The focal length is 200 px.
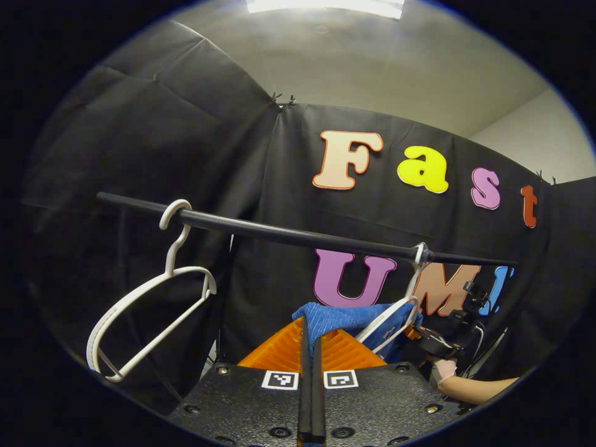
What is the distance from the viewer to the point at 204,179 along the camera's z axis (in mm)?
604

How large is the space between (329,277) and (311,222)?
0.854 feet

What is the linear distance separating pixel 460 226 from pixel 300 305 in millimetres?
761

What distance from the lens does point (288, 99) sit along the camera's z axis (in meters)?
0.918

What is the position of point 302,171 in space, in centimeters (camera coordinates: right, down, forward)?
(1.5, -24.8, 81.0)

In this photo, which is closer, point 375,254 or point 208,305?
point 375,254

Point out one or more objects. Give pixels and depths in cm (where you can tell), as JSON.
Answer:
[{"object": "bright light", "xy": [323, 2]}, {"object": "black rail", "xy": [287, 234], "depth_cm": 19.7}, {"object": "white hanger", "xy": [395, 319]}, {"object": "blue ribbed garment", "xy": [342, 317]}]

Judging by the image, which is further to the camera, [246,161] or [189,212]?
[246,161]

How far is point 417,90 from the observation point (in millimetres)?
1100

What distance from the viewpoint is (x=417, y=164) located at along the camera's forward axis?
2.207ft

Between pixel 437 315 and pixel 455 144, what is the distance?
86.3 cm

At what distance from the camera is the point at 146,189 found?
1.357 feet

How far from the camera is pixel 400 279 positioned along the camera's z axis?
2.149 ft

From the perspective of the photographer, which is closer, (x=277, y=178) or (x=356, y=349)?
(x=356, y=349)

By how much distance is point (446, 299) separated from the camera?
57.2cm

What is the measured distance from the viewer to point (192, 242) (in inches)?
24.61

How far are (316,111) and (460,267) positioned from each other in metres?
1.031

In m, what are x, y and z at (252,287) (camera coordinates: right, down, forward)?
(-0.202, 0.320, 0.820)
